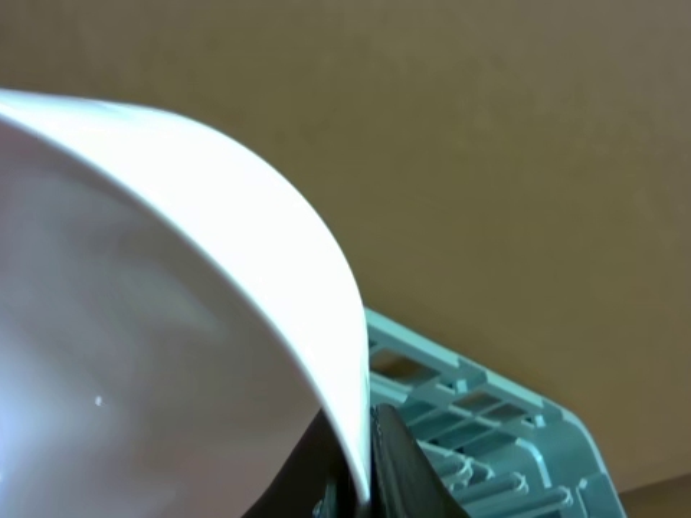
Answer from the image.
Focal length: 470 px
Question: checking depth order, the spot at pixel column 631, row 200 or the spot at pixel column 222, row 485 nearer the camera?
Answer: Of the spot at pixel column 631, row 200 and the spot at pixel column 222, row 485, nearest the camera position is the spot at pixel column 222, row 485.

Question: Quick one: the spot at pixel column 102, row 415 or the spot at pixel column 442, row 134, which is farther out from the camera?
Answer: Between the spot at pixel column 442, row 134 and the spot at pixel column 102, row 415, the object deeper in the scene is the spot at pixel column 442, row 134.

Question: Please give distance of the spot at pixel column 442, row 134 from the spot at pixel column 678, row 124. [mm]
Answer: The estimated distance from the spot at pixel column 678, row 124 to the spot at pixel column 442, row 134 is 98 mm.

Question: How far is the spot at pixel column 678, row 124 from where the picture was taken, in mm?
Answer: Along the camera's viewing axis, the spot at pixel column 678, row 124 is 189 mm out.

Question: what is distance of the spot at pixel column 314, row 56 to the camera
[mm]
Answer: From the lens, the spot at pixel column 314, row 56 is about 171 mm away.

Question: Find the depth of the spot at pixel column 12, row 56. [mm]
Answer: From where the picture was taken, the spot at pixel column 12, row 56 is about 170 mm away.

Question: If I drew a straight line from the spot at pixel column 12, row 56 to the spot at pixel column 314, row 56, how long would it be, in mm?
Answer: The estimated distance from the spot at pixel column 314, row 56 to the spot at pixel column 12, row 56 is 110 mm.

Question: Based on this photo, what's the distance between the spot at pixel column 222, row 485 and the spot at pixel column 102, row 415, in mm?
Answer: Between the spot at pixel column 222, row 485 and the spot at pixel column 102, row 415, the distance is 39 mm.

